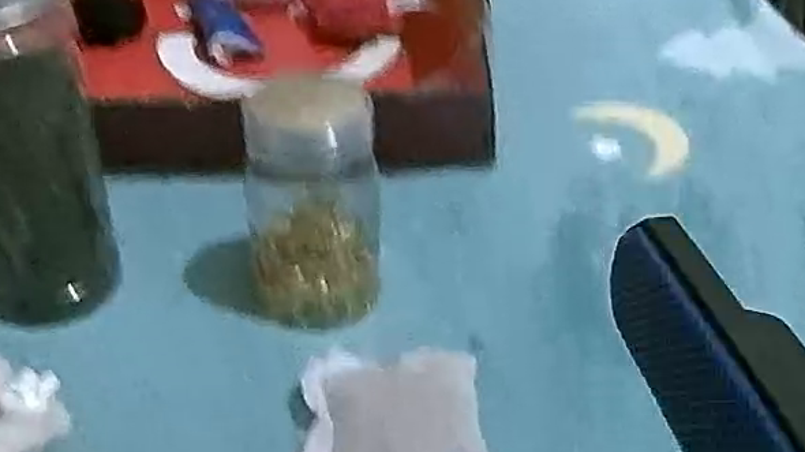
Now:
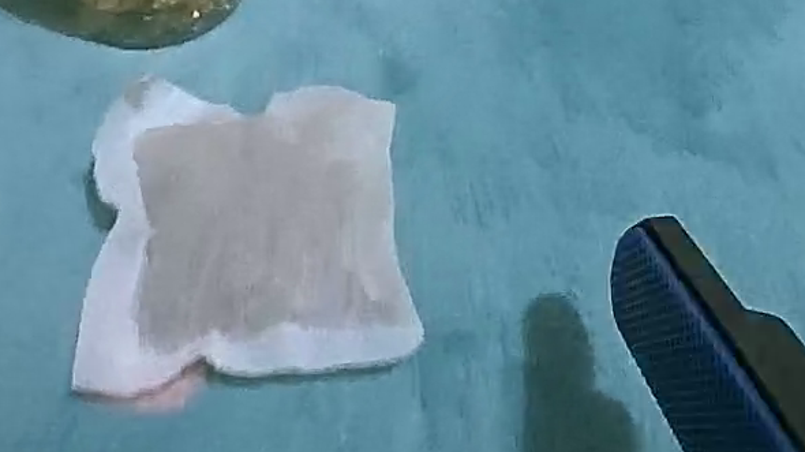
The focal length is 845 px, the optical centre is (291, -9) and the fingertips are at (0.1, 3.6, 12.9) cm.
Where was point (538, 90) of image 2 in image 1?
[563, 350]
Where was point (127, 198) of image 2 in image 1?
[320, 407]
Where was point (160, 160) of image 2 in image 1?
[338, 387]
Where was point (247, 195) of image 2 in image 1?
[393, 404]
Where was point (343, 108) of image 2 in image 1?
[446, 359]
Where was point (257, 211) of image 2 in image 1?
[399, 411]
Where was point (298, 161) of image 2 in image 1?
[421, 386]
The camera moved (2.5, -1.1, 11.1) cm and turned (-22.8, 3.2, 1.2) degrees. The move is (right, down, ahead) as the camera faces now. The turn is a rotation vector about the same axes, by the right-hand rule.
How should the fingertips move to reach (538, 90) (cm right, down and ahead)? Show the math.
Match in image 1: (563, 350)
Lens distortion: too large to triangulate
Estimated depth ≈ 15.9 cm
Right of the camera ≈ 4.8 cm
Down from the camera ≈ 1.9 cm
Offset = (right, down, depth) − fingertips = (4.8, 1.9, 15.9) − (0.1, 3.6, 12.9) = (4.7, -1.7, 3.0) cm
Would the fingertips close on that exact spot? no
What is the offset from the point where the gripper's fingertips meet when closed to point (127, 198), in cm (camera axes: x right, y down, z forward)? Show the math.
Match in image 1: (320, 407)
Lens distortion: too large to triangulate
Estimated depth ≈ 13.6 cm
Right of the camera = (x − centre x) × depth / focal length = (127 − 291) × 13.6 / 845 = -2.6 cm
Down from the camera = (y − centre y) × depth / focal length = (198 − (-9)) × 13.6 / 845 = 3.3 cm
Offset = (right, down, depth) − fingertips = (-2.6, 3.3, 13.6) − (0.1, 3.6, 12.9) = (-2.7, -0.3, 0.7) cm
Would the fingertips close on that exact spot? maybe
